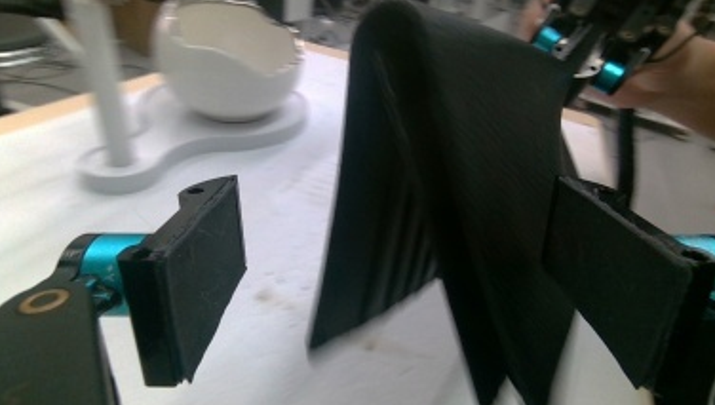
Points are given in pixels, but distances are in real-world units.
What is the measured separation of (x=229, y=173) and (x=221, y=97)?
0.068 m

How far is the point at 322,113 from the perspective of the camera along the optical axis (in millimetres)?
480

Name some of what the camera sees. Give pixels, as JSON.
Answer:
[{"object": "pouch", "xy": [447, 158]}]

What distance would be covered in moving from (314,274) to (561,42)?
0.199 metres

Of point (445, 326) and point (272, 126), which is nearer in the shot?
point (445, 326)

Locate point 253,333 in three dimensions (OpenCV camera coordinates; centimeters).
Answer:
(-5.6, 7.1, 22.5)

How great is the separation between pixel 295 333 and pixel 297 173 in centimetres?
16.8

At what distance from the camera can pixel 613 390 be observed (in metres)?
0.224

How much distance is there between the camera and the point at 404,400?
0.205 metres

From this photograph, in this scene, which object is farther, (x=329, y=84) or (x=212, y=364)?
(x=329, y=84)

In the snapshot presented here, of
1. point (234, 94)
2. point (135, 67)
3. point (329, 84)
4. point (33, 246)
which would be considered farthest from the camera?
point (135, 67)

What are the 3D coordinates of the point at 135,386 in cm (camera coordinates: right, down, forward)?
(-10.3, 8.6, 19.3)

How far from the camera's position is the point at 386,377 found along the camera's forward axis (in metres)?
0.214

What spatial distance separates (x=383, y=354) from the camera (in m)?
0.225

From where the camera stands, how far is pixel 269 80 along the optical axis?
14.29 inches

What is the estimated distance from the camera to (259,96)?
1.207 ft

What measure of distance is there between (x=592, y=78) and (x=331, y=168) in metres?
0.222

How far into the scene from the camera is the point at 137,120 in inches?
15.09
